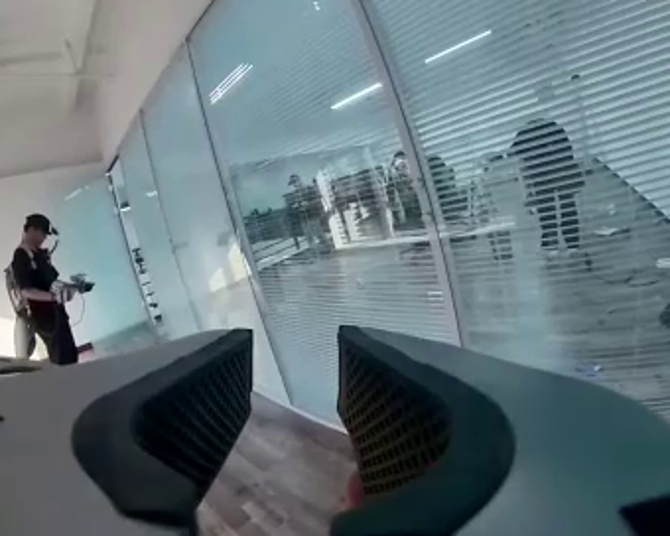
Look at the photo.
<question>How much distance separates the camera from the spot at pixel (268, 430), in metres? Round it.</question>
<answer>1.81 m</answer>
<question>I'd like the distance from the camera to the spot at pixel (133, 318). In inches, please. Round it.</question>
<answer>156 in</answer>
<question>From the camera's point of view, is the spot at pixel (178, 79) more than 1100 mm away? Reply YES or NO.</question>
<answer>YES</answer>
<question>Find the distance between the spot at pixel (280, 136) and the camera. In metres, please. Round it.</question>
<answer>1.19 m</answer>
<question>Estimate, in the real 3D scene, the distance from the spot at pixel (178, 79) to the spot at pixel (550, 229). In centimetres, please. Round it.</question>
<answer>215 cm</answer>
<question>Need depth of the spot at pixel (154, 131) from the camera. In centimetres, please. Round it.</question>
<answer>200 cm</answer>
